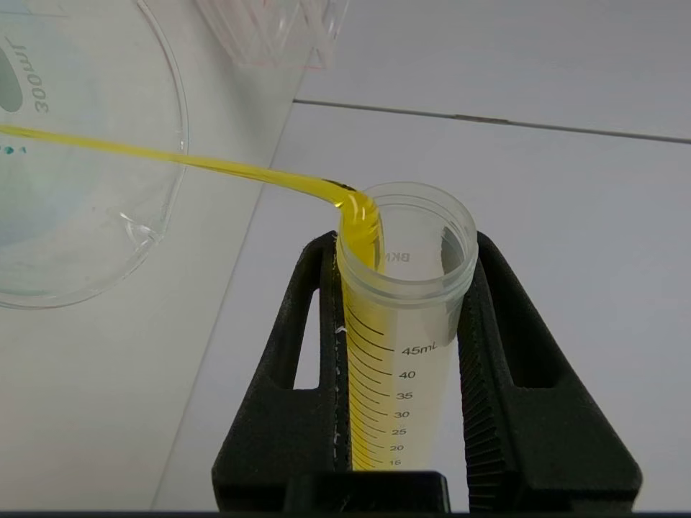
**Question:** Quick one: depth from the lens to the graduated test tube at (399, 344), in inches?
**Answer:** 5.9 inches

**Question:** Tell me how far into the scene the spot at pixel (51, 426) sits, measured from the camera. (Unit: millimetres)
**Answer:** 244 millimetres

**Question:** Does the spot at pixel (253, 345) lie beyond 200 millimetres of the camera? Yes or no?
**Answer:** Yes

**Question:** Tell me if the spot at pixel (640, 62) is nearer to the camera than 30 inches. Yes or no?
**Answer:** Yes

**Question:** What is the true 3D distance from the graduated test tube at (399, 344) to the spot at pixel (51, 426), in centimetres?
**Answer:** 20.2 centimetres

